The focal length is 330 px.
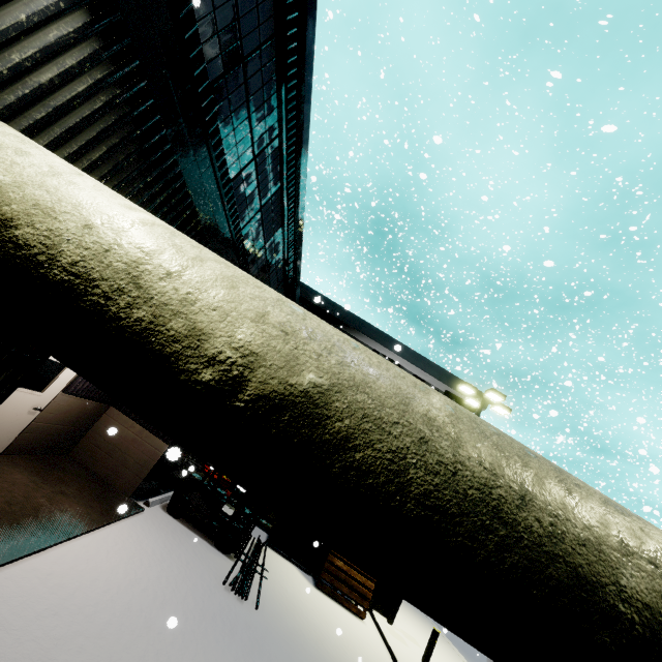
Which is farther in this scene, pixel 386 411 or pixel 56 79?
pixel 56 79

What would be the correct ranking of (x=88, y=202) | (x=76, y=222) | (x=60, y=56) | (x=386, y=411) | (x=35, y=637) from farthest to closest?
(x=35, y=637) > (x=60, y=56) > (x=88, y=202) > (x=76, y=222) > (x=386, y=411)

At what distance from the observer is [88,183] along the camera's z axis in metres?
1.99

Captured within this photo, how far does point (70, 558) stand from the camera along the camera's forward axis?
5270mm

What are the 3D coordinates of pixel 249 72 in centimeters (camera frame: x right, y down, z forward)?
(-106, -336, 430)

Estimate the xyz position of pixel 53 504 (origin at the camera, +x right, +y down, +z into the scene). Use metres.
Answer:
(-5.20, 3.24, 6.20)

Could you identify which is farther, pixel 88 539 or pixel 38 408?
pixel 38 408

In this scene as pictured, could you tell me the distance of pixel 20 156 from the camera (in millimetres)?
1890

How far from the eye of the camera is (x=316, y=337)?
173 cm

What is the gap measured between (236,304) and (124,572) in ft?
22.0

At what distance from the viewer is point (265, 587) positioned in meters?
8.83

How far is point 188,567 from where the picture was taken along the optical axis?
287 inches

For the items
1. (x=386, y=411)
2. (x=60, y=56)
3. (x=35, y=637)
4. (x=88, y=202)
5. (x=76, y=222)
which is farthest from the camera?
(x=35, y=637)

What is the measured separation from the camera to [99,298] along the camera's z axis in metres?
1.60

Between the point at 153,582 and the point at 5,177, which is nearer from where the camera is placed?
the point at 5,177

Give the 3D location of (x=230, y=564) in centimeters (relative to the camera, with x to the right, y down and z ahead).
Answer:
(-268, 620, 880)

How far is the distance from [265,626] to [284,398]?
8.15 metres

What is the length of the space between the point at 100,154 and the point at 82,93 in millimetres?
498

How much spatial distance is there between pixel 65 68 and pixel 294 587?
12.5 m

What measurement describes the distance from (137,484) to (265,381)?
30.6 ft

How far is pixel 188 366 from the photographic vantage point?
5.08 feet

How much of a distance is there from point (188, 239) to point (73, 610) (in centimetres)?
547

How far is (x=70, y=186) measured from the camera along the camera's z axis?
1867 mm
